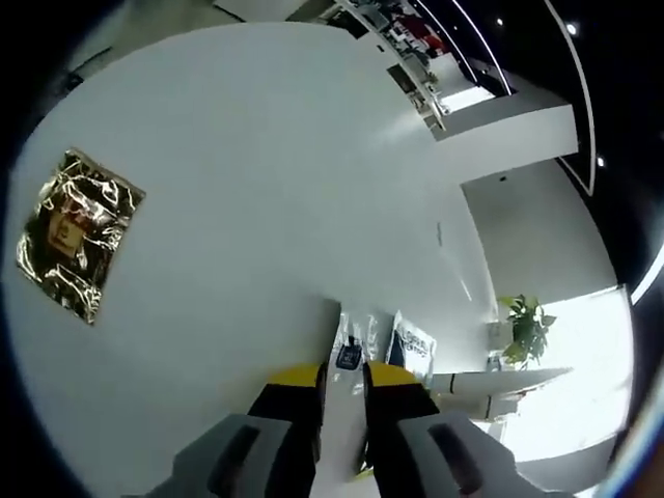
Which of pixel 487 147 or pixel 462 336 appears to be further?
pixel 487 147

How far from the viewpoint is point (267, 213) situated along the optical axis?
0.369 ft

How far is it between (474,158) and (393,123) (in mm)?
2422

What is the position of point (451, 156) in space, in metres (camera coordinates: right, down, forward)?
(1.279, -1.225, 2.093)

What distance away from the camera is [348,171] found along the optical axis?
0.180 m

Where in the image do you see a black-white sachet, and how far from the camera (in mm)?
[411, 340], 200 mm

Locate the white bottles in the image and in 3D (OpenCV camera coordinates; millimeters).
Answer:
[488,379], at (158, 126, 171)

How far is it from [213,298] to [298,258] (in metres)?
0.054

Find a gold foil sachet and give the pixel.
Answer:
[78,233]

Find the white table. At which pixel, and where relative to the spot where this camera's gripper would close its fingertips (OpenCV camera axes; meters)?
(259,156), offset (-0.046, -0.114, -0.010)

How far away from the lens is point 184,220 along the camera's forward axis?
0.078 m

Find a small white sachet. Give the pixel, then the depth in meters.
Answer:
[349, 340], 0.137 meters

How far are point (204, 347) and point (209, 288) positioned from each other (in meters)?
0.026

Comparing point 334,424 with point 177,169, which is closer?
point 177,169

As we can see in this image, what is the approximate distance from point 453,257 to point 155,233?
1.522 ft

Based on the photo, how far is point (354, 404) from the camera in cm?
13.1

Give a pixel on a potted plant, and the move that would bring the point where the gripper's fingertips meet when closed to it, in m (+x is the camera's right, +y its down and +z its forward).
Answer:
[524, 327], offset (0.849, 0.252, 0.591)

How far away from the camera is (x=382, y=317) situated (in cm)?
17.4

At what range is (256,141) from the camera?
0.371 feet

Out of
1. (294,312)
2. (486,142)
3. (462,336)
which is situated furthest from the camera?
(486,142)

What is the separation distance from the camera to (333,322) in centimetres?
13.4

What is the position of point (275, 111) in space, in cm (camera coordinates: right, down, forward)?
(-4.8, -11.1, 12.8)

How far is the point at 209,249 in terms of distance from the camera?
3.36 inches
